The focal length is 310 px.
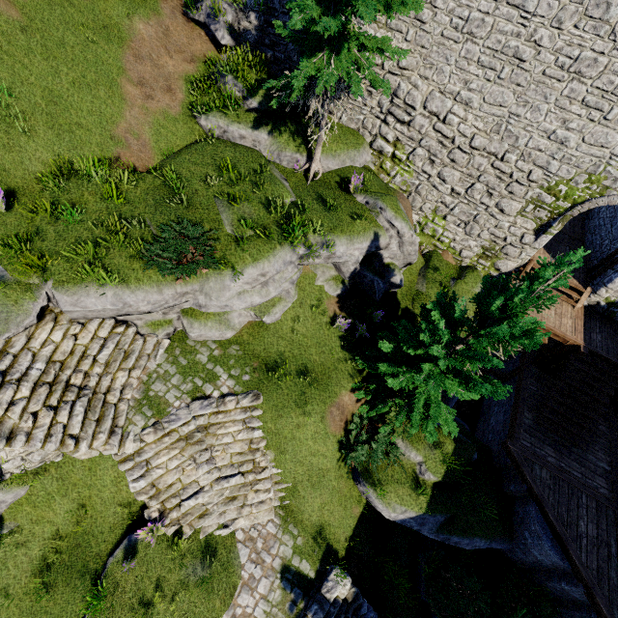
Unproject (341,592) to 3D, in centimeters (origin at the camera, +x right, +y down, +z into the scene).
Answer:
(97, 851, 928)

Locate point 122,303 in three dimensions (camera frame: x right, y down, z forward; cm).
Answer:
(-530, -15, 877)

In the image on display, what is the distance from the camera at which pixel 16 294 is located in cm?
805

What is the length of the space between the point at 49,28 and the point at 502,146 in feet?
52.5

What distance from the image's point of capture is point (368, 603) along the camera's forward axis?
411 inches

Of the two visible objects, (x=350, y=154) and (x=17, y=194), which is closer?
(x=17, y=194)

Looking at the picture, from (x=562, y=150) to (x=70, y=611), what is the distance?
2022 cm

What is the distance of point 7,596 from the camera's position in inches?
312

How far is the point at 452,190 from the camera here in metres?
13.1

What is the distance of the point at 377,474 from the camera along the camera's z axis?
1012 cm

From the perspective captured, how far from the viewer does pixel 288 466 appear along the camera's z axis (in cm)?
1009

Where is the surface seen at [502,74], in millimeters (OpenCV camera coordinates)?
(6476, -7833, 10336)

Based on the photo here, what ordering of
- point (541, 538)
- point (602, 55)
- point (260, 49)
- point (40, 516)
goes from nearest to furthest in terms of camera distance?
1. point (40, 516)
2. point (602, 55)
3. point (541, 538)
4. point (260, 49)

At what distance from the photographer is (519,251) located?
13445 mm

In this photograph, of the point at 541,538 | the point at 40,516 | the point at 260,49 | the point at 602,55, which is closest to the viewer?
the point at 40,516

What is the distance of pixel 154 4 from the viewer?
40.8 feet

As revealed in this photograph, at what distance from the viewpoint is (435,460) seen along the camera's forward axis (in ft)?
36.1

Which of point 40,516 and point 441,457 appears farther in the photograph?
point 441,457

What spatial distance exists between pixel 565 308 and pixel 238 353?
13.7 metres

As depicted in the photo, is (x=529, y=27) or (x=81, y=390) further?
(x=529, y=27)

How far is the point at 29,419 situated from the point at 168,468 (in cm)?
370

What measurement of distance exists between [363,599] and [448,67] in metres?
18.0

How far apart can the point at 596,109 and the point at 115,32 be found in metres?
16.8
